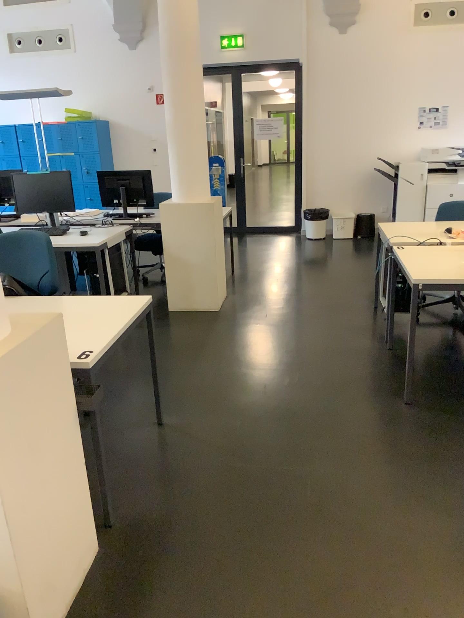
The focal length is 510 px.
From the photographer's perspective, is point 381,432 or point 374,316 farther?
point 374,316

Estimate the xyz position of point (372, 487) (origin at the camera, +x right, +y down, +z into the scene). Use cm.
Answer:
(61, 80, 222)

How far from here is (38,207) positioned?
4.62 m

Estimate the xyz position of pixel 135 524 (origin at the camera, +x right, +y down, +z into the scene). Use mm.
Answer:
(-385, 892, 2068)

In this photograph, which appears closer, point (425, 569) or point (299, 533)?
point (425, 569)

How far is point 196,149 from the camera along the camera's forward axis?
432 centimetres

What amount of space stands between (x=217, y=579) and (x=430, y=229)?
290 centimetres

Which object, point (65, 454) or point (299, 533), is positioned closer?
point (65, 454)

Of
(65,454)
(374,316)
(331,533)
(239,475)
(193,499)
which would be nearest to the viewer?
(65,454)

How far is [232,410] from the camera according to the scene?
290 centimetres

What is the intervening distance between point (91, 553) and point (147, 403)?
119cm

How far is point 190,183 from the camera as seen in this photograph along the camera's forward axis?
14.3 feet

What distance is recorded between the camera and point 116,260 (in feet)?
14.9

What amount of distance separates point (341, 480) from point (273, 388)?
0.92 meters

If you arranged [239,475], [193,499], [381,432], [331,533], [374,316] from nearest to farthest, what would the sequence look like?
[331,533]
[193,499]
[239,475]
[381,432]
[374,316]

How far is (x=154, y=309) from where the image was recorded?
452cm

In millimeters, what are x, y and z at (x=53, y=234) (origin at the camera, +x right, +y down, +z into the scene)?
(-1452, -556, 4199)

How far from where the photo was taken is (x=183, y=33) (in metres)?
4.06

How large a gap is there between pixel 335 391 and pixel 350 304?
166cm

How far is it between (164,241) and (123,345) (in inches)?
42.1

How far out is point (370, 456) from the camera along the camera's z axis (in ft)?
7.99

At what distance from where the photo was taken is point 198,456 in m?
2.49

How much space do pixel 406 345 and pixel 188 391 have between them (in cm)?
131
